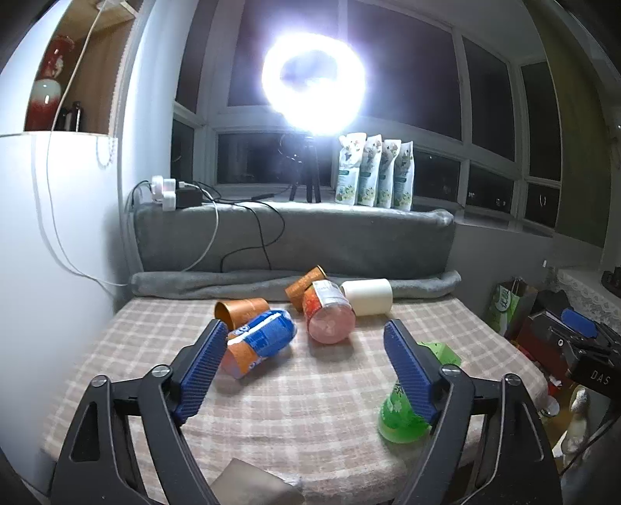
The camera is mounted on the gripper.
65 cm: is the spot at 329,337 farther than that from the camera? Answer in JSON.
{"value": false}
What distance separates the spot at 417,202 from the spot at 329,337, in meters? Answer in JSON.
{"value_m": 1.22}
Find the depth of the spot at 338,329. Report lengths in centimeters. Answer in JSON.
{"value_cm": 38}
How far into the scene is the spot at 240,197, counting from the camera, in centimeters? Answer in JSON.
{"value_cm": 119}
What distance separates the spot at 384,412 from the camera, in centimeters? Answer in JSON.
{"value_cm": 22}
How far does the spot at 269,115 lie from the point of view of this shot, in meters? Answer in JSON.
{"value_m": 1.07}
